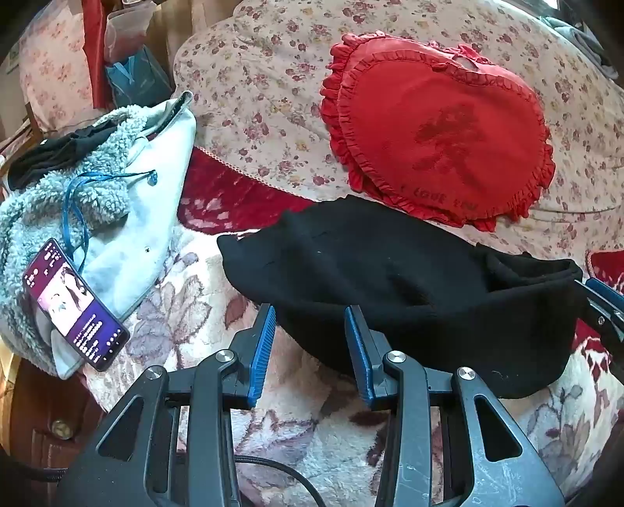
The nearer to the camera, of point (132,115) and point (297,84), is point (132,115).
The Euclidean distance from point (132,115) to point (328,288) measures 440 millimeters.
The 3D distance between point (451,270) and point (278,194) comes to 271 millimeters.
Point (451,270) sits 212 millimeters from the camera.
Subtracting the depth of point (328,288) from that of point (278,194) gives 168 millimeters.
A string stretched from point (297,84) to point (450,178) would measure 363 millimeters.
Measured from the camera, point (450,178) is 305 millimeters away.
